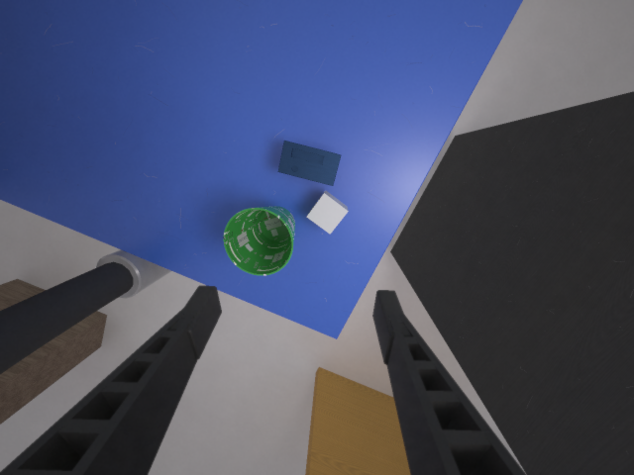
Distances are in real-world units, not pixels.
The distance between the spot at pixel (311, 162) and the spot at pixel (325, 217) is 8.2 cm.
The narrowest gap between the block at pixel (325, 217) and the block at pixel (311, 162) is 1.3 cm.
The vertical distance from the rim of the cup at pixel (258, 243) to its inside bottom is 10.6 cm.
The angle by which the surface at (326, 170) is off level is 1°.
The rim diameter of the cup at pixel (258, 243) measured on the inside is 9.0 cm.
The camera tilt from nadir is 17°.
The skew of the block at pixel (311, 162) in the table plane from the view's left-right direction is 14°.
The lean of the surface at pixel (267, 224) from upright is 90°.
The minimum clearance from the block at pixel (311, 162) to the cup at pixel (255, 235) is 5.2 cm.
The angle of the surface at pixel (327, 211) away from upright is 90°.
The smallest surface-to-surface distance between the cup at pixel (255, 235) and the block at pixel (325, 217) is 2.3 cm.
